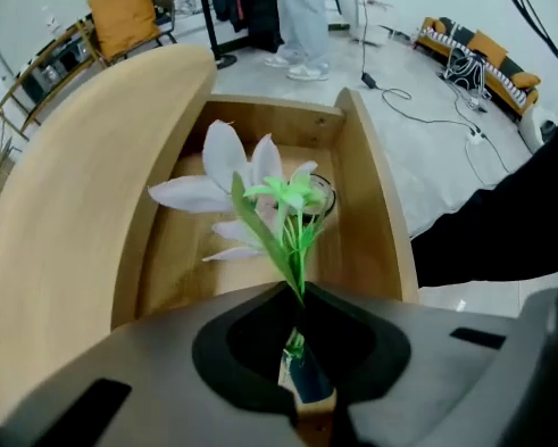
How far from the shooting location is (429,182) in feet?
1.878

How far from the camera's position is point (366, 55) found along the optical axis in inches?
39.26

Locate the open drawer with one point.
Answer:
(369, 215)

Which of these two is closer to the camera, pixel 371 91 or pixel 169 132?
pixel 169 132

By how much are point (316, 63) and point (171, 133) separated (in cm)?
142.8

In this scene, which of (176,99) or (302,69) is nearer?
(176,99)

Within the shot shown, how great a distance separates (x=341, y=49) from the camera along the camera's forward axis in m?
1.043

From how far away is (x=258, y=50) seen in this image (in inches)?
40.99

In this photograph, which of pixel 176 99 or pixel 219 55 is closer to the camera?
pixel 176 99

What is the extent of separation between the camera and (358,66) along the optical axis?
2.982ft

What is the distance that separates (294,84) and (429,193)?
3.068 feet

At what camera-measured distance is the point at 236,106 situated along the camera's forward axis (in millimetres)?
174

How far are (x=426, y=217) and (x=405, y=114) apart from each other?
64.7 cm

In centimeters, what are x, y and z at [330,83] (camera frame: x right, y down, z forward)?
(30.5, -85.7, 82.2)

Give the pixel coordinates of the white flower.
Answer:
[256,180]

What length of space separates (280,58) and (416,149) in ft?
3.870

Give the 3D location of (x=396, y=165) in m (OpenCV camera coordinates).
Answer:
(0.497, -0.237, 0.607)

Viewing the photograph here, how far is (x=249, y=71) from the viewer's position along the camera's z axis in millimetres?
907

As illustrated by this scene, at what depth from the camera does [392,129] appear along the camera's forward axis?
67.4 cm
